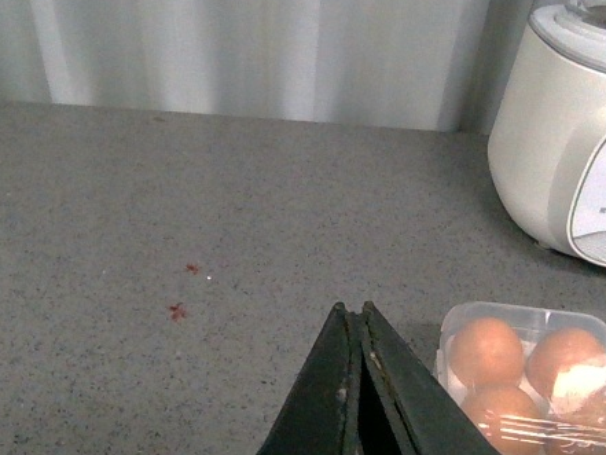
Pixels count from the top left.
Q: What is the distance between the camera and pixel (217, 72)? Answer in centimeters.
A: About 64.0 cm.
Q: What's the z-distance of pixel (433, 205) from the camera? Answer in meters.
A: About 0.522 m.
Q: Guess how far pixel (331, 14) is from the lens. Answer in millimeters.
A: About 595 mm.
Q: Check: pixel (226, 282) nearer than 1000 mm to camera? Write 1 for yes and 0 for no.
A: 1
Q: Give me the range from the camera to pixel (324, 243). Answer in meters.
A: About 0.462 m.
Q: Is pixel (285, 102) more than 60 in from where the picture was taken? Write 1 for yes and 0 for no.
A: 0
